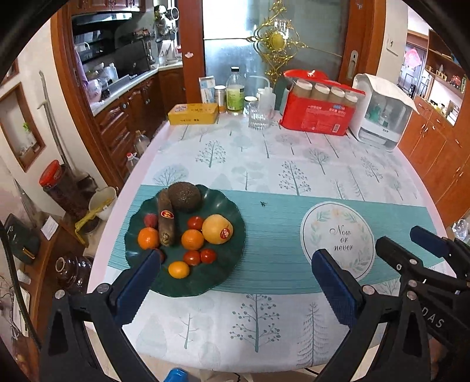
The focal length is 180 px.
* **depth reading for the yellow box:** 60.1 cm
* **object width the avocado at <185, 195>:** 6.2 cm
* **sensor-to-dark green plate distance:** 28.6 cm
